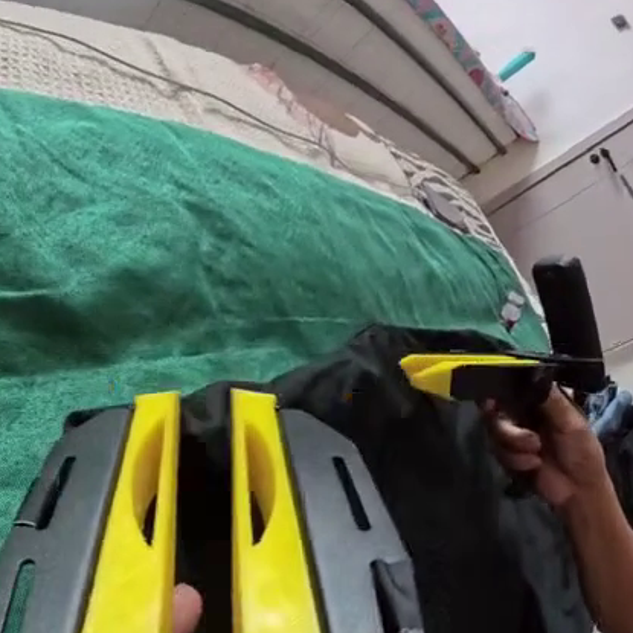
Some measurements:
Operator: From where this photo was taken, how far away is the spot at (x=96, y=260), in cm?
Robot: about 22.2 centimeters
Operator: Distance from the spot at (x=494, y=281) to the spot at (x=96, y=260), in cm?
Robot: about 82.3 centimeters
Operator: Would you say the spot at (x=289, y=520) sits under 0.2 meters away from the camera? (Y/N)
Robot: Y
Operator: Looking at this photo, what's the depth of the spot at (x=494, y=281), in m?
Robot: about 0.879 meters
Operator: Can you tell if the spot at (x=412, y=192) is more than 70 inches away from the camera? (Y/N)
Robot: N
